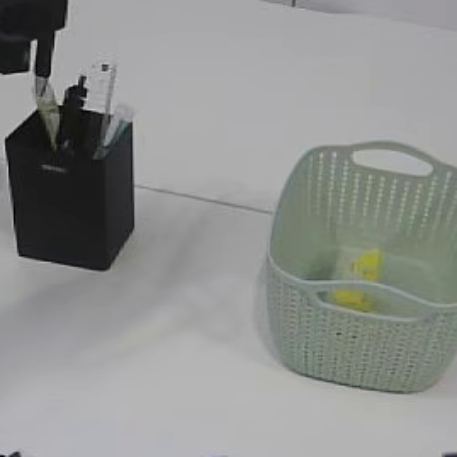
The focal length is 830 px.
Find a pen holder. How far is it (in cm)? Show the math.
Pixel: (70, 197)
Edges: (11, 191), (133, 191)
Size in pixels = 133 - 11 = 122 px
Actual size ≈ 9.4 cm
Distance from the camera = focal length · actual size / size in pixels = 830 · 9.4 / 122 = 64.0 cm
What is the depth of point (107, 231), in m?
0.655
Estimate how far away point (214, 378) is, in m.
0.591
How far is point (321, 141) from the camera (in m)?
0.901
